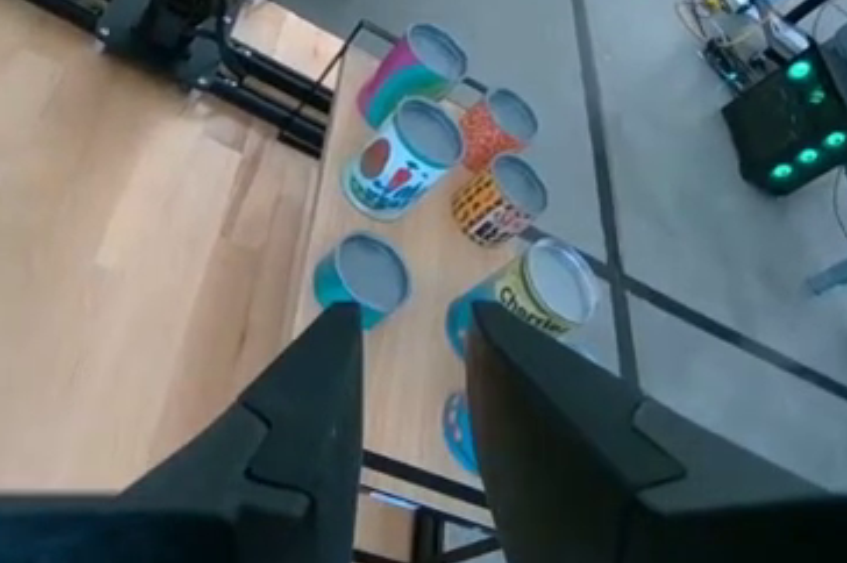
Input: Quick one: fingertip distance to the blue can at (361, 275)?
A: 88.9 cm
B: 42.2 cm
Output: B: 42.2 cm
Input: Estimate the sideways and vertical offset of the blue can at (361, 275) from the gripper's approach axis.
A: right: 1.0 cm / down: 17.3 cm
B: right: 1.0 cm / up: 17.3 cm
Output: A: right: 1.0 cm / down: 17.3 cm
